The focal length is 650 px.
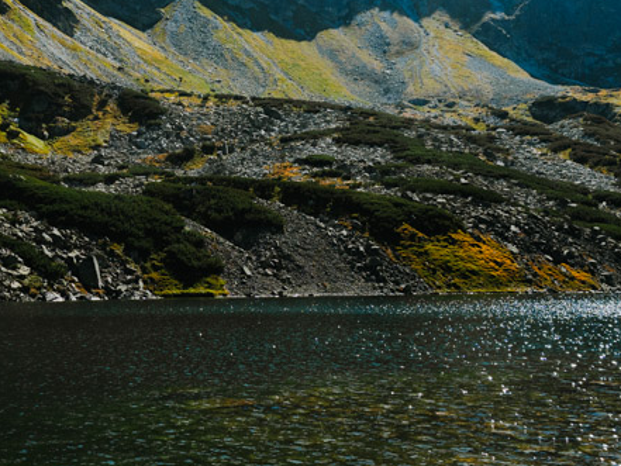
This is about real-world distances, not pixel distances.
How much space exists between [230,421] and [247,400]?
3620 mm

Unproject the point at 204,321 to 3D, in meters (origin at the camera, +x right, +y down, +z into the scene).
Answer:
(-9.48, 7.71, 56.54)

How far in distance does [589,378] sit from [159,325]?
30.2m

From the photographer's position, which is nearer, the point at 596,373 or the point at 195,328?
the point at 596,373

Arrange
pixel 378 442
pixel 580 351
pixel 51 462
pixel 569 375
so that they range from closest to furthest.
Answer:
pixel 51 462, pixel 378 442, pixel 569 375, pixel 580 351

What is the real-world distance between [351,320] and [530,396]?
28.9 meters

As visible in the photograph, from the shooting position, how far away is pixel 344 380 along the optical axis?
111ft

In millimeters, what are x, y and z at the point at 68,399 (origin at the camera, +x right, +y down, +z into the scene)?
(-10644, 7316, 27470)

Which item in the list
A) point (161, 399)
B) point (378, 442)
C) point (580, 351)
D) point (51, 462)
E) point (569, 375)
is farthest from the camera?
point (580, 351)

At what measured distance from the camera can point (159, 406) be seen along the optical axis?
2717 cm

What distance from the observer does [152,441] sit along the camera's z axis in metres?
22.3

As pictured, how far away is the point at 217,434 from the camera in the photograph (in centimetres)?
2346

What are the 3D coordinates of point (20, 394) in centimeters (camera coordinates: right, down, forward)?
(-1298, 731, 2763)

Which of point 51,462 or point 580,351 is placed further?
point 580,351

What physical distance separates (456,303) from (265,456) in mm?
63623

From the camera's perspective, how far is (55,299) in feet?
234

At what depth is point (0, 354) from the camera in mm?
36763

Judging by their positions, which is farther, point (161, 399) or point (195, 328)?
point (195, 328)

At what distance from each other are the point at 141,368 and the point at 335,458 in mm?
16823

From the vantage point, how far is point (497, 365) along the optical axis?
40.4 m

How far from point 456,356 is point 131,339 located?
2111 cm

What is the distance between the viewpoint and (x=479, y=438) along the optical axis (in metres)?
25.0

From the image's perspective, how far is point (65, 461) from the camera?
781 inches
